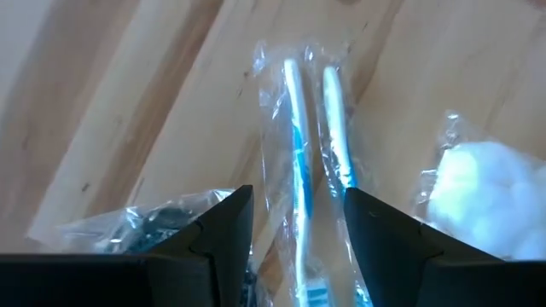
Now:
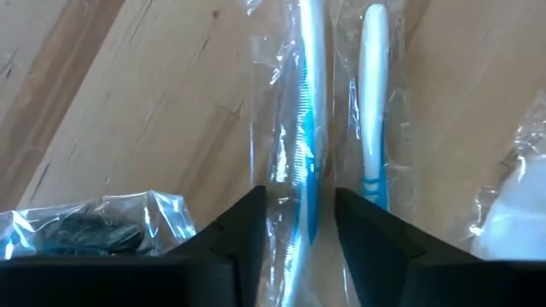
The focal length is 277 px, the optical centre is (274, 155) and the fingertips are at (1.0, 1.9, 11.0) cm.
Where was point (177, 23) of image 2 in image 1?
[220, 82]
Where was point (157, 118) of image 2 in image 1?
[211, 142]
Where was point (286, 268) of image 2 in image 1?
[295, 234]
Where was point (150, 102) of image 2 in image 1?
[207, 132]
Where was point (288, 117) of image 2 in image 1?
[286, 138]
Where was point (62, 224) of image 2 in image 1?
[157, 215]
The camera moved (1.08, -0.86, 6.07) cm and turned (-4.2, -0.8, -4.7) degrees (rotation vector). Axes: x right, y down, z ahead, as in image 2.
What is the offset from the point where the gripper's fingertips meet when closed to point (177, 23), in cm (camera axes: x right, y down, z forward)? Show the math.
Match in image 1: (220, 82)
Lens distortion: small
Corrected for the turn = (220, 82) rotated by (4.2, 0.8, 4.7) degrees = (230, 56)
Shift in x = 230 - 177 = 53 px
Pixels from centre = 230 - 274 = -44 px
Depth = (focal length × move right - pixels from centre × move ahead) / shift = (277 × 1.08 - (-44) × 6.07) / 53 = (299.16 - (-267.08)) / 53 = 566.24 / 53 = 10.7 cm
Right of the camera = (x - centre x) × depth / focal length = (177 - 274) × 10.7 / 277 = -3.7 cm
Down from the camera = (y - centre y) × depth / focal length = (23 - 155) × 10.7 / 277 = -5.1 cm
Offset = (right, down, depth) - fingertips = (-3.7, -5.1, 10.7) - (1.0, 1.9, 11.0) = (-4.7, -7.0, -0.3) cm
Between the fingers? no
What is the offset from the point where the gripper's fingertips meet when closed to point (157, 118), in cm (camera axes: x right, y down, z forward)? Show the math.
Match in image 1: (211, 142)
Lens distortion: small
Corrected for the turn = (211, 142) rotated by (4.2, 0.8, 4.7) degrees = (217, 117)
Shift in x = 217 - 157 = 60 px
Pixels from centre = 217 - 274 = -57 px
Depth = (focal length × move right - pixels from centre × move ahead) / shift = (277 × 1.08 - (-57) × 6.07) / 60 = (299.16 - (-345.99)) / 60 = 645.15 / 60 = 10.8 cm
Right of the camera = (x - centre x) × depth / focal length = (157 - 274) × 10.8 / 277 = -4.6 cm
Down from the camera = (y - centre y) × depth / focal length = (118 - 155) × 10.8 / 277 = -1.4 cm
Offset = (right, down, depth) - fingertips = (-4.6, -1.4, 10.8) - (1.0, 1.9, 11.0) = (-5.6, -3.3, -0.2) cm
Between the fingers? no
